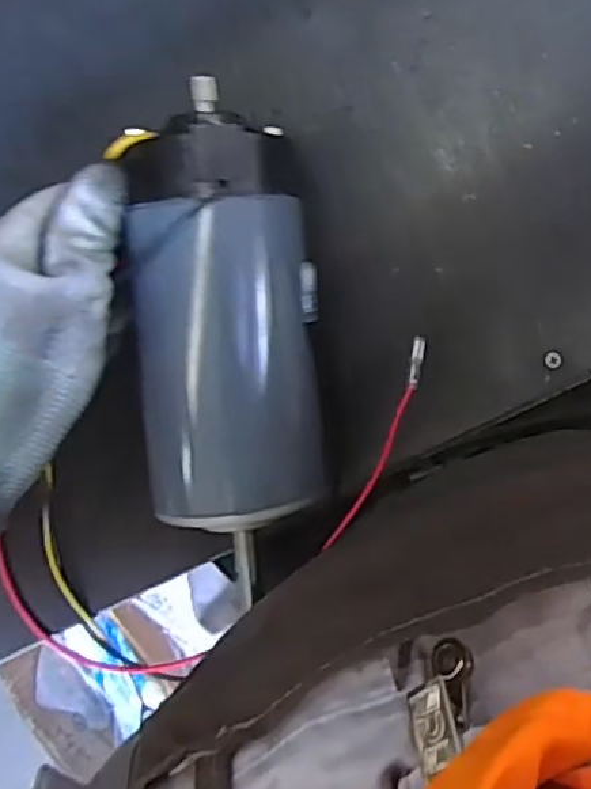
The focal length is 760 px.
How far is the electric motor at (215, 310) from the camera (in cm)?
33.1
